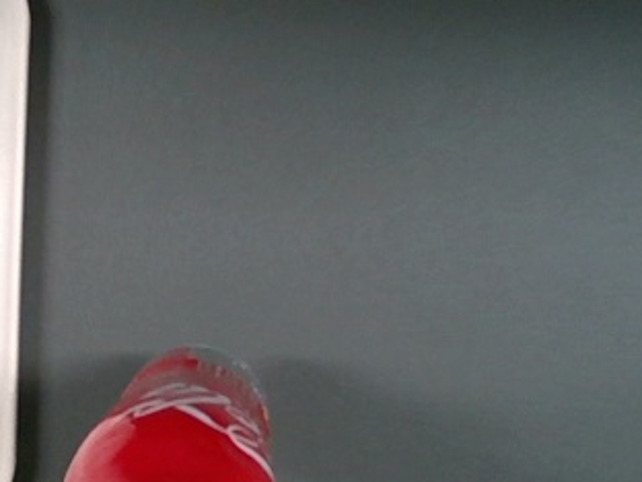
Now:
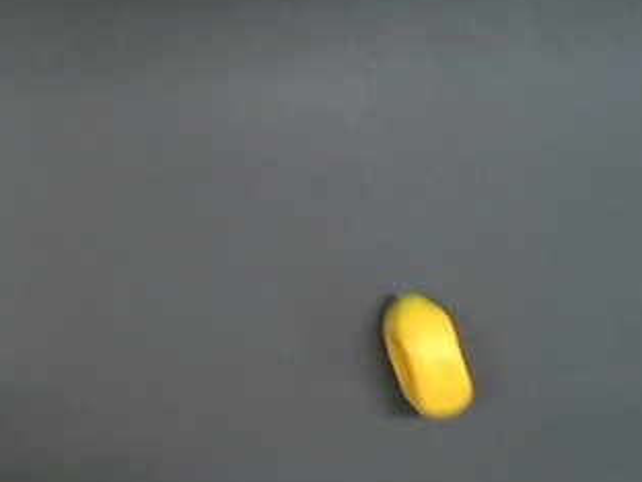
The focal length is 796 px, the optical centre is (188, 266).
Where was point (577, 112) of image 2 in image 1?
out of view
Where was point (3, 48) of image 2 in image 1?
[378, 139]
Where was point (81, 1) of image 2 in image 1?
[501, 81]
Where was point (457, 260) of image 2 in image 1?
out of view
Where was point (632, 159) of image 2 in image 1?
out of view
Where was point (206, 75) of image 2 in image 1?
out of view
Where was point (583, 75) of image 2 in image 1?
out of view
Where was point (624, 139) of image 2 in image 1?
out of view
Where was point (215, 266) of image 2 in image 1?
out of view
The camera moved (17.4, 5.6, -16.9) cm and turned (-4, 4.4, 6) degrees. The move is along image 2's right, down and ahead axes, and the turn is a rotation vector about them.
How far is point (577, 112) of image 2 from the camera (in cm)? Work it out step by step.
In image 1: out of view, so can't triangulate
Estimated depth ≈ 55.2 cm
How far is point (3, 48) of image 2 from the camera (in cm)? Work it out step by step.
In image 1: (378, 139)
Lens distortion: small
Corrected for the turn = (378, 139) rotated by (4, -4.4, -6) degrees = (300, 68)
Disparity in x = 300 − 3 = 297 px
Pixels from centre = 300 − 188 = 112 px
Depth = (focal length × move right − pixels from centre × move ahead) / disparity = (796 × 17.4 − 112 × (-16.9)) / 297 = (13850.4 − (-1892.8)) / 297 = 15743.2 / 297 = 53.0 cm
